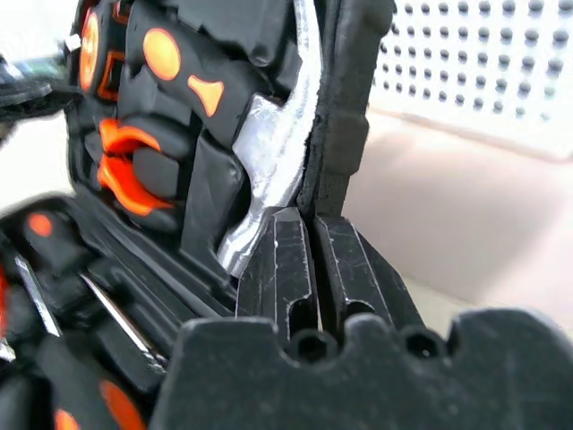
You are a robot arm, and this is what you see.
Query: How far back from the lens is point [410, 67] in cm?
Result: 26.8 centimeters.
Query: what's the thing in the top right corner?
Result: It's a white panel covered in rows of small holes.
Query: Is the point located at [278, 152] more than 6 centimeters from where the picture was taken? Return a boolean.
Result: True
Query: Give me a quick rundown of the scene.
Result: A black gripper is up against an open black case holding black and orange tools in molded slots. A shiny silver metal piece sits in the case just above the fingers. To the right is a pale surface with a white panel full of holes.
Query: distance camera point [417, 71]
Use cm.
Result: 26.5 centimeters.
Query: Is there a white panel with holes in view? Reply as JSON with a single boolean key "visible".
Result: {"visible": true}
Query: How far is point [400, 109] from where the picture was taken in cm?
Result: 29.4 centimeters.
